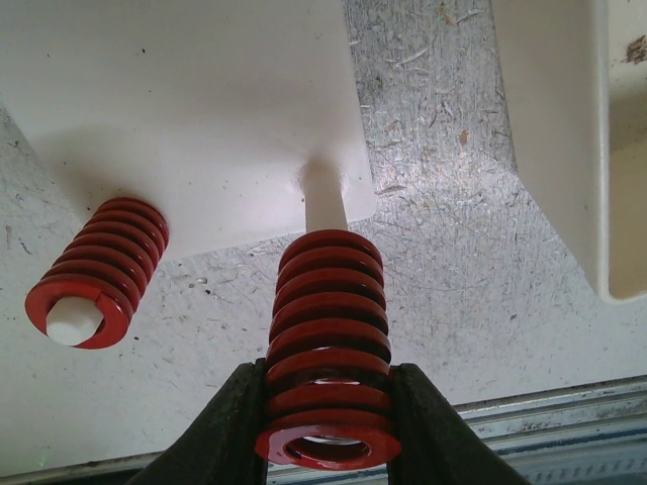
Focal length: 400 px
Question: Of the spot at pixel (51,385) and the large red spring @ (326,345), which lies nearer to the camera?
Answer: the large red spring @ (326,345)

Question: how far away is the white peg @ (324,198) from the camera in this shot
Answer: 14.1 cm

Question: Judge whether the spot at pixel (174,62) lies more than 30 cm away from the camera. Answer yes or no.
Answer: no

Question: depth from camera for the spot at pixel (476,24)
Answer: 14.0 cm

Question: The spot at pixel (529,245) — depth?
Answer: 19.7 cm

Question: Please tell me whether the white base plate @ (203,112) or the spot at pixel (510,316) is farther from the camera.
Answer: the spot at pixel (510,316)

